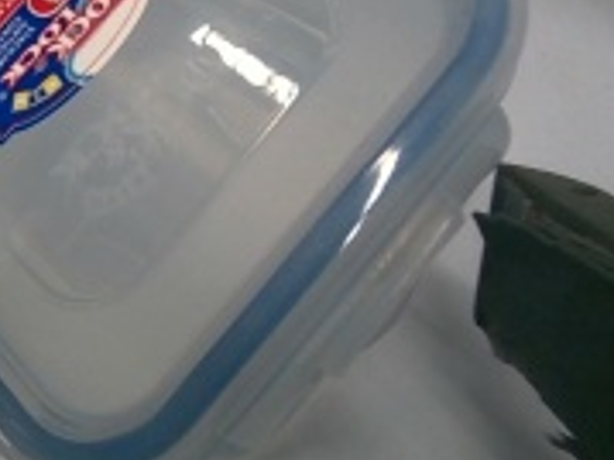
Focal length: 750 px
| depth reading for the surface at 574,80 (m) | 0.148 |
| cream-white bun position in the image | Not in this picture |
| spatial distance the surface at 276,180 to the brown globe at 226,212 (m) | No brown globe in this image |
